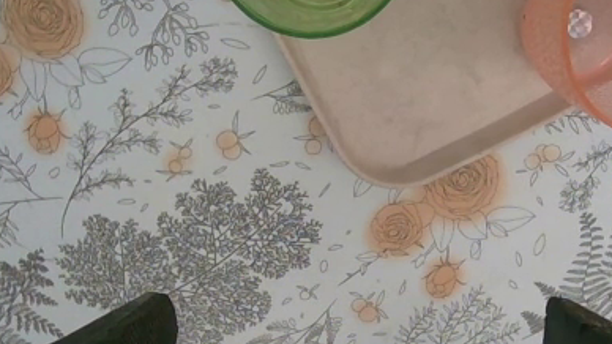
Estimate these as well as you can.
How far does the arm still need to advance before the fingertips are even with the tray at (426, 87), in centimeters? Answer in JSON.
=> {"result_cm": 16.9}
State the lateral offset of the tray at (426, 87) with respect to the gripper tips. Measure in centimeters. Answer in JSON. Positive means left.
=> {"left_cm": -3.3}
